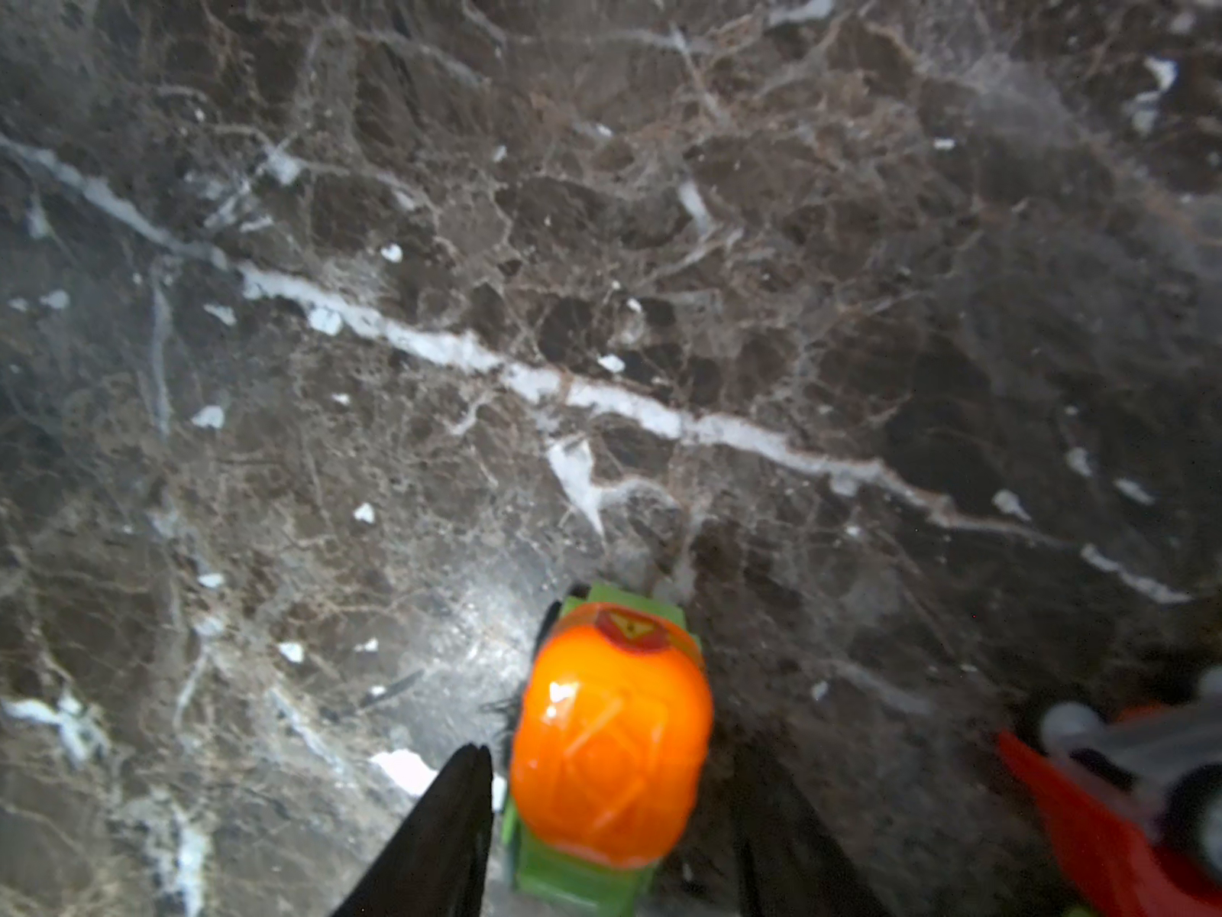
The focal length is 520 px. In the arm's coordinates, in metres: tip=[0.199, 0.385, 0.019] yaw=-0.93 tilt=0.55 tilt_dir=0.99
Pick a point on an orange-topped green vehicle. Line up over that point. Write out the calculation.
Orange-topped green vehicle: at (612, 746)
Where the gripper would land: (606, 764)
Error right in the image ≈ 0.008 m
Error up in the image ≈ 0.017 m
Image right, in the arm's axes = (cos(yaw), sin(yaw)) = (cos(-0.93), sin(-0.93)) = (0.598, -0.802)
Image up, in the arm's axes = (-sin(yaw), cos(yaw)) = (0.802, 0.598)
Move = error right · image right + error up · image up = 0.008 · (0.598, -0.802) + 0.017 · (0.802, 0.598) = (0.018, 0.004) m
Target = tip + move = (0.199, 0.385) + (0.018, 0.004) = (0.217, 0.389) m
Length of the move = √(0.018² + 0.004²) = 0.018 m
Lined up to begin with (within 0.02 m)? 0.018 < 0.02, so yes
